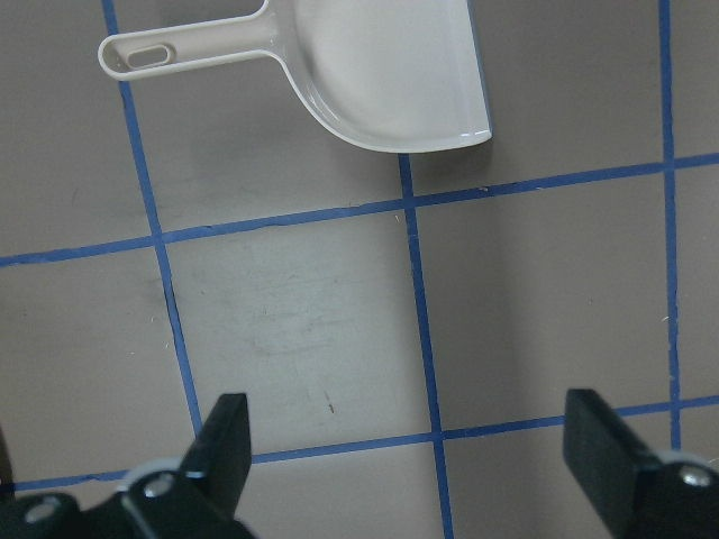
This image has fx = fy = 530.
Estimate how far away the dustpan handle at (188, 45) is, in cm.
38.9
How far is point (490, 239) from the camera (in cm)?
49.1
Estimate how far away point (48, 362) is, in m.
0.517
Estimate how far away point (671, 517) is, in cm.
8.2
